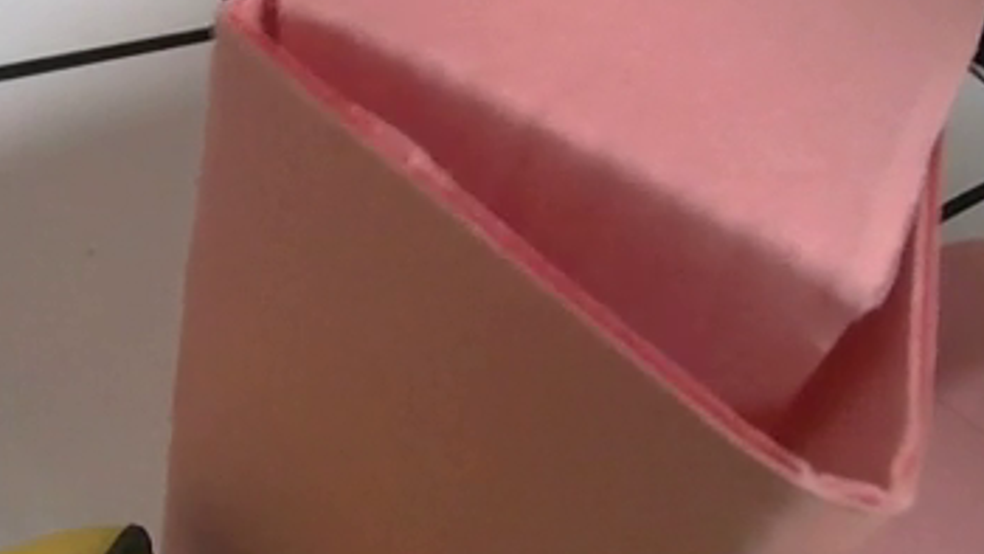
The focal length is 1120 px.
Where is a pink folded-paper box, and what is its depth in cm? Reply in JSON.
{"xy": [555, 372], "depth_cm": 5.8}
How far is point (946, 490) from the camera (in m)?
0.197
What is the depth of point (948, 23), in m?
0.078
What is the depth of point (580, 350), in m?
0.057
